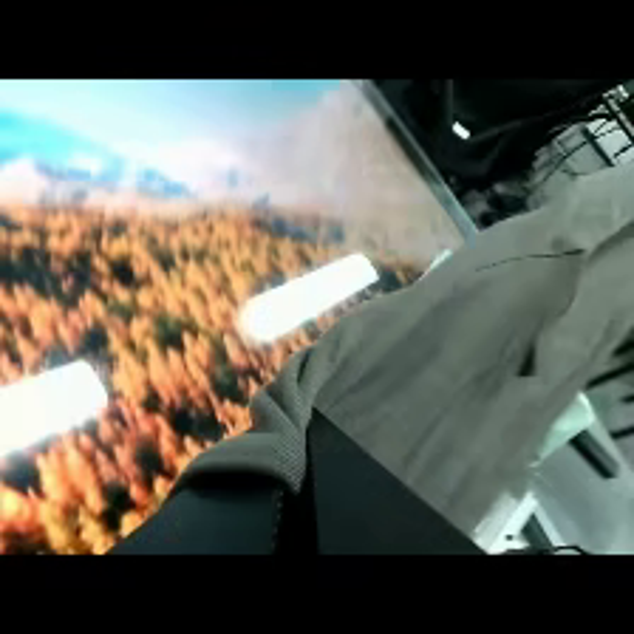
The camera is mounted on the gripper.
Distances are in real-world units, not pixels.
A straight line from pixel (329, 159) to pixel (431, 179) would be 10.9 inches long.
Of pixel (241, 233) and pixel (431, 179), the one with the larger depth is pixel (431, 179).
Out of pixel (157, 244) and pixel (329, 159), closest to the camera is pixel (157, 244).
